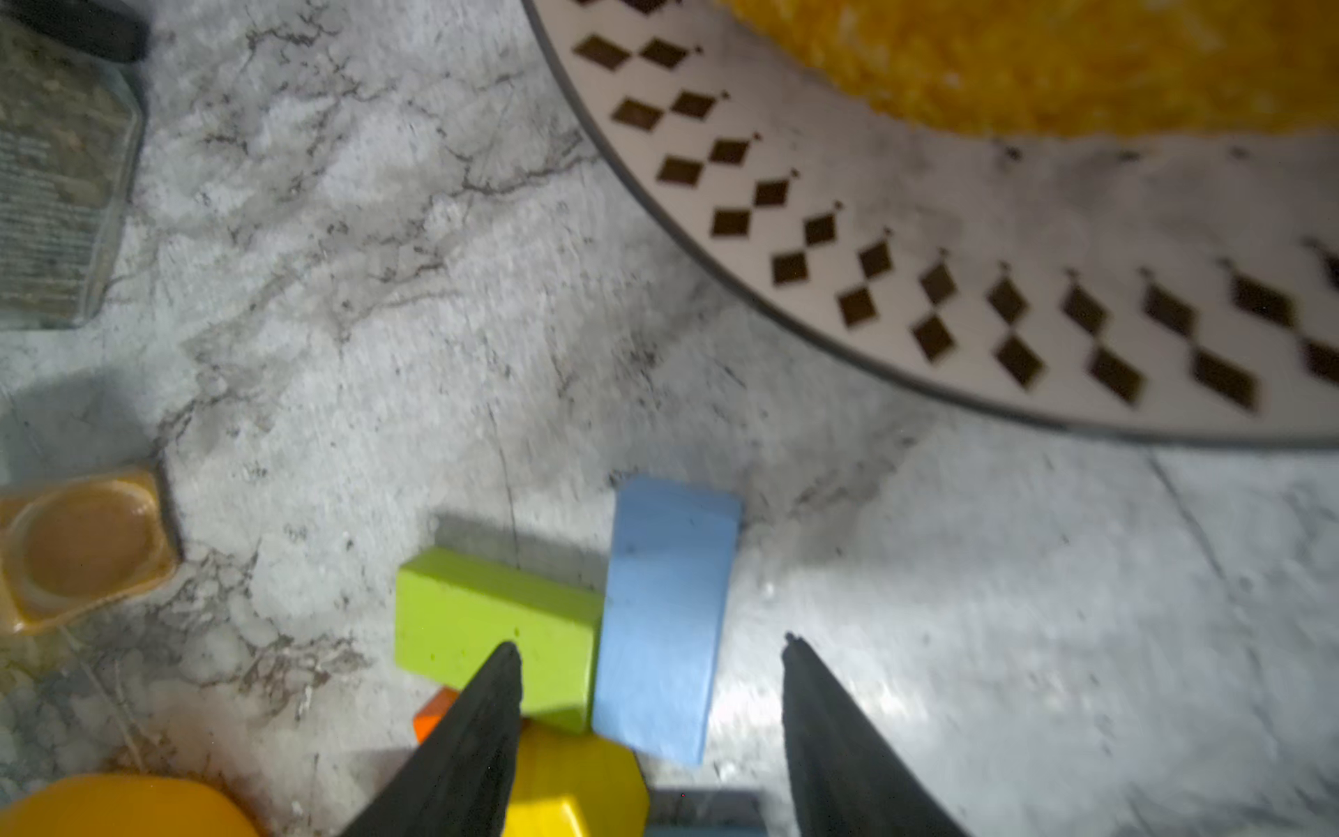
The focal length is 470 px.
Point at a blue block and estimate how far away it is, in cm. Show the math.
Pixel: (676, 524)
Edges: (640, 750), (682, 484)
Span in the image = √((682 − 640)² + (750 − 484)²) = 269 px
Real span ≈ 6.2 cm
Distance from the camera = focal length × real span / span in the image = 470 × 6.2 / 269 = 10.8 cm
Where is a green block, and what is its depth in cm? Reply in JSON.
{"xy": [467, 602], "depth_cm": 12.4}
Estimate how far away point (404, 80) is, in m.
0.13
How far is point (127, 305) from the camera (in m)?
0.17
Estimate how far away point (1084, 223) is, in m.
0.08
